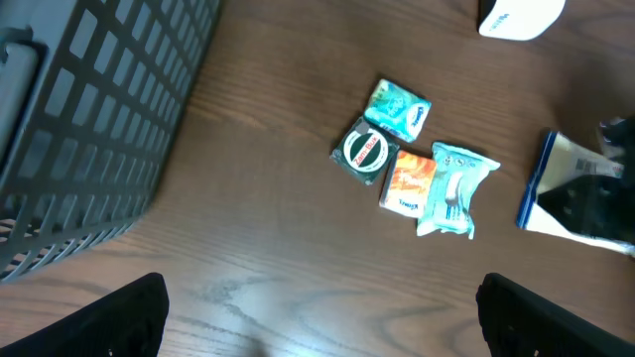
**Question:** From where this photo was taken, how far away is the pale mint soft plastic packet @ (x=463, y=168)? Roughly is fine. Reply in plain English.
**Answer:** The camera is separated from the pale mint soft plastic packet @ (x=463, y=168) by 40cm.

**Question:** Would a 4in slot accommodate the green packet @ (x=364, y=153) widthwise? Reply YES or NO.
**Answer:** YES

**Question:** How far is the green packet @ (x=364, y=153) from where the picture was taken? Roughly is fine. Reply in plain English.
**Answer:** The camera is separated from the green packet @ (x=364, y=153) by 40cm.

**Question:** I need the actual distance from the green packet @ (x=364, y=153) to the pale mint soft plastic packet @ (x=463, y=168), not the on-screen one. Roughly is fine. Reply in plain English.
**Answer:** Going straight from the green packet @ (x=364, y=153) to the pale mint soft plastic packet @ (x=463, y=168) covers 13cm.

